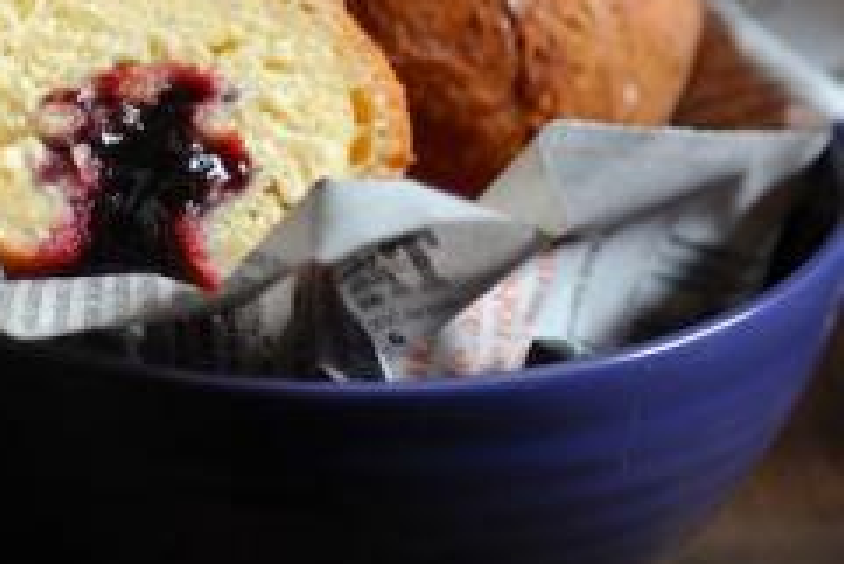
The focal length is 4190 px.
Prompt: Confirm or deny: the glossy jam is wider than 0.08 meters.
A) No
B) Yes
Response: A

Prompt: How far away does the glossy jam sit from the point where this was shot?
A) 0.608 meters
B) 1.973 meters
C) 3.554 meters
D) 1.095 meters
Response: A

